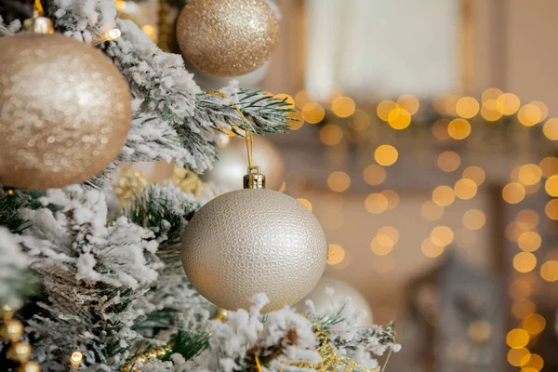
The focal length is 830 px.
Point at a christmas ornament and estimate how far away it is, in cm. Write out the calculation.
Position in the image: (238, 166)
Edge pixels: (205, 172), (282, 160)
Size in the image = √((282 − 205)² + (172 − 160)²) = 78 px
Actual size ≈ 6.6 cm
Depth = focal length × actual size ÷ size in the image = 830 × 6.6 ÷ 78 = 70.2 cm
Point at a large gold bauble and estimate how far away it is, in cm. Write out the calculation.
Position in the image: (253, 248)
Edge pixels: (182, 250), (325, 248)
Size in the image = √((325 − 182)² + (250 − 248)²) = 143 px
Actual size ≈ 7.2 cm
Depth = focal length × actual size ÷ size in the image = 830 × 7.2 ÷ 143 = 41.8 cm
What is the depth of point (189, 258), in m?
0.42
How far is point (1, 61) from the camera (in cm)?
35.6
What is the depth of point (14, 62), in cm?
35.5
